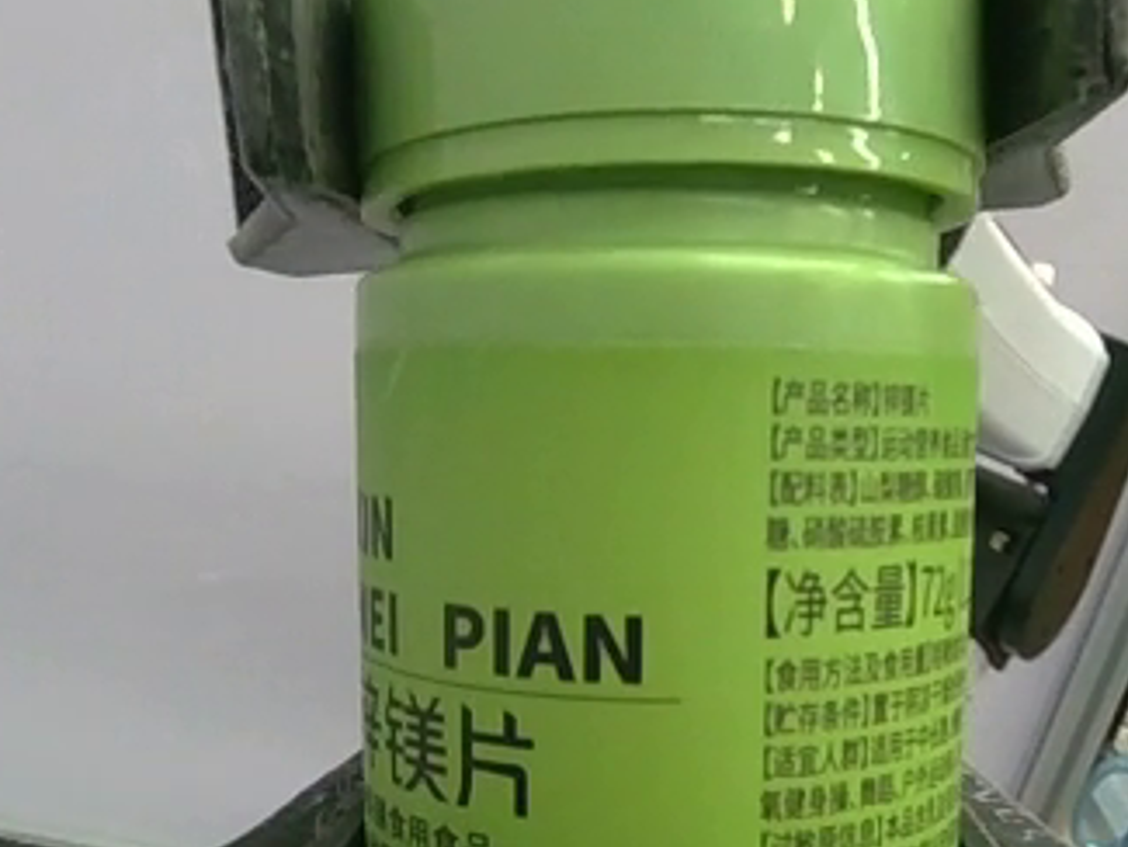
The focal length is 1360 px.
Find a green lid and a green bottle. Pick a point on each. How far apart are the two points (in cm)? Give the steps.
Green lid: pixel (619, 12), depth ≈ 8.5 cm
Green bottle: pixel (664, 355), depth ≈ 8.6 cm
Difference in the image plane ≈ 2.2 cm
Depth difference = 8.6 - 8.5 = 0.1 cm
Straight-line distance = sqrt(difference in the image plane^2 + depth difference^2) = sqrt(2.2^2 + 0.1^2) = 2.2 cm
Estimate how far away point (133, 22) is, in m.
0.657
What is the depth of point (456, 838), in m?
0.095
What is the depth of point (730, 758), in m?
0.091
